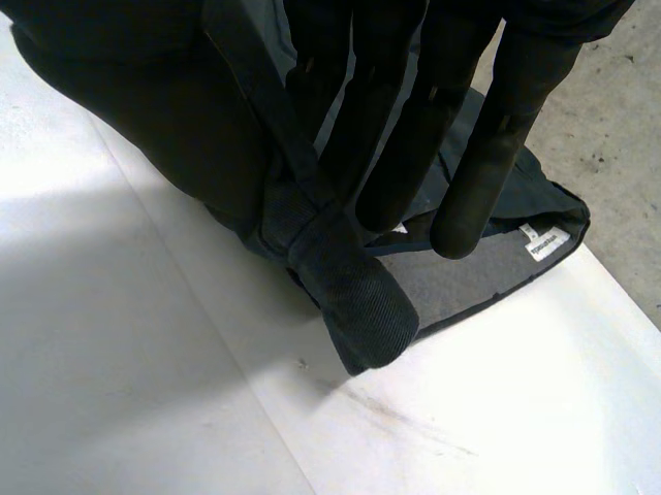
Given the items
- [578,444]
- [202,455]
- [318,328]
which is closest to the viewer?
[202,455]

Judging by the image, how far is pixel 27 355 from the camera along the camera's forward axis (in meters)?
0.096

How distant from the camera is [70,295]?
4.23 inches

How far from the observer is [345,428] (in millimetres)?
134

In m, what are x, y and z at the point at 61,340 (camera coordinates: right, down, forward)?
(-0.067, 0.024, 0.101)

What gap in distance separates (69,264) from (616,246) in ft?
1.988

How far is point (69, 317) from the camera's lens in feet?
0.344

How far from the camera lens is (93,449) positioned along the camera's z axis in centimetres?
9.4

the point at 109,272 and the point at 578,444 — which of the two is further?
the point at 578,444

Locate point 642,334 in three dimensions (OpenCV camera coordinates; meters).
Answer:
(0.347, 0.100, 0.442)

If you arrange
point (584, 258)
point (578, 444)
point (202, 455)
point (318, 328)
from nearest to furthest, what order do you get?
point (202, 455) → point (318, 328) → point (578, 444) → point (584, 258)

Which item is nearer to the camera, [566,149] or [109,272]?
[109,272]

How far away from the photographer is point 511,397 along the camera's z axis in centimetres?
20.2

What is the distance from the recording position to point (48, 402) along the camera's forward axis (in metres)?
0.094

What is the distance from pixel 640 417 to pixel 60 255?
373 millimetres

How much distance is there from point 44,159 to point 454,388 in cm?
17.7

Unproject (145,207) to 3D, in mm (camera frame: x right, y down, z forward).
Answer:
(-60, -12, 133)

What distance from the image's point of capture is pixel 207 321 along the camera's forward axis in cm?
12.5

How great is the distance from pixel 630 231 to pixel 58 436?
2.013 feet

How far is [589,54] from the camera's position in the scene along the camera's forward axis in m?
0.494

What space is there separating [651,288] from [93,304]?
0.623 meters

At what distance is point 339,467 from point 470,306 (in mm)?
132

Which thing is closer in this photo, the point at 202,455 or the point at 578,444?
the point at 202,455
